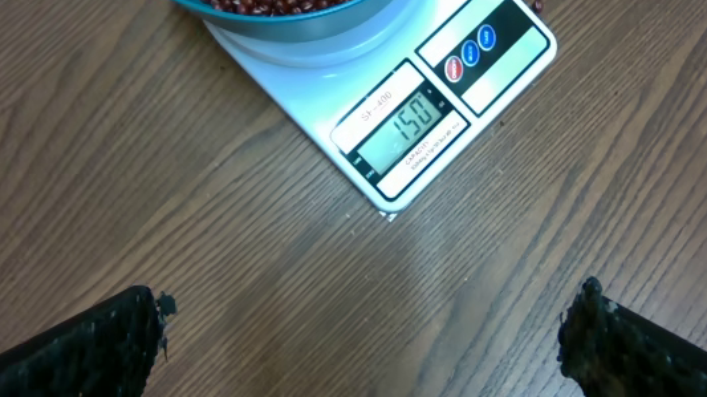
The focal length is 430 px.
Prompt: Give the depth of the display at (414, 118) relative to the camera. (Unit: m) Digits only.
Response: 0.25

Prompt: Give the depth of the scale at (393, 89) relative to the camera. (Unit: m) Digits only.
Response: 0.26

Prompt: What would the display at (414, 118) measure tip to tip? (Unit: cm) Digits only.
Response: 5

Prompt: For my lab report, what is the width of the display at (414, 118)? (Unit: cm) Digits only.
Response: 2

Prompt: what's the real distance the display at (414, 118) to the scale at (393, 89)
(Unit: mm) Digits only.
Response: 21

